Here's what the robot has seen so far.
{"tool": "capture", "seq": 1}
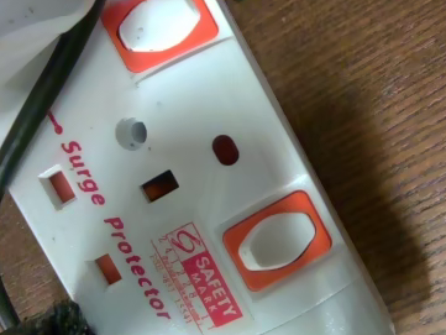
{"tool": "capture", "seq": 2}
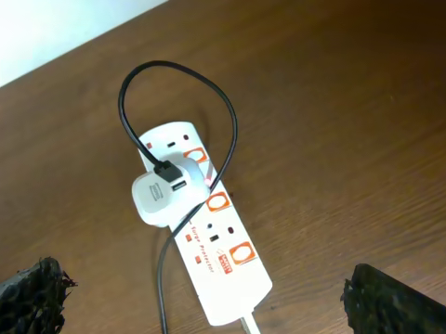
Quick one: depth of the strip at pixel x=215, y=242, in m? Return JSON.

{"answer_m": 0.281}

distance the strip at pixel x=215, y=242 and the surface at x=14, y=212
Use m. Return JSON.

{"answer_m": 0.249}

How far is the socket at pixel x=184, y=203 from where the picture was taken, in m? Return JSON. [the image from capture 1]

{"answer_m": 0.091}

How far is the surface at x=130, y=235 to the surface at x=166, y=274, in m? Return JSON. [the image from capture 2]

{"answer_m": 0.058}

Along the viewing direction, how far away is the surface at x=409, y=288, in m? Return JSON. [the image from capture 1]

{"answer_m": 0.105}

